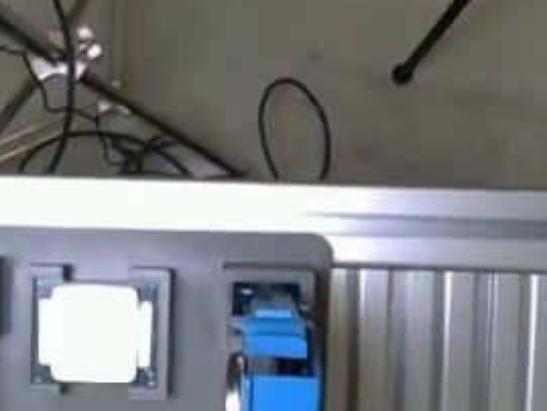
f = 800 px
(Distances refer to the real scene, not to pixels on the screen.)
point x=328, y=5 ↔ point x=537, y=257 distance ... 35.7in
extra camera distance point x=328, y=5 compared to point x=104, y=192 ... 33.4in
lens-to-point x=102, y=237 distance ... 14.2in
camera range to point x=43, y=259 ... 14.1in
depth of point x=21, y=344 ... 14.0in
